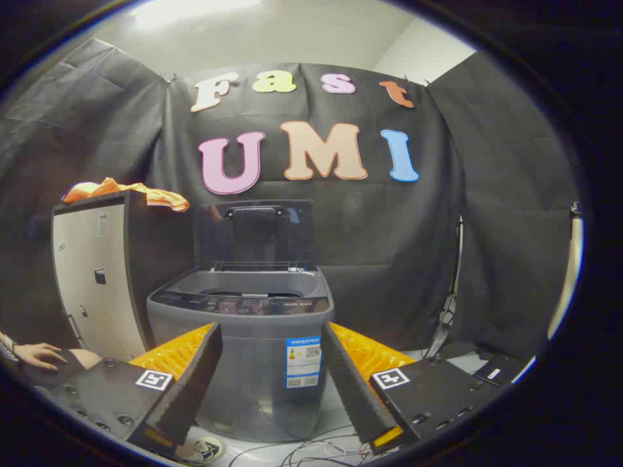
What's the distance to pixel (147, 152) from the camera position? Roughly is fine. 69cm.
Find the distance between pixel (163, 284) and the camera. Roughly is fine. 38cm.
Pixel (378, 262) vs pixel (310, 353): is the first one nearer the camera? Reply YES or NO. NO.
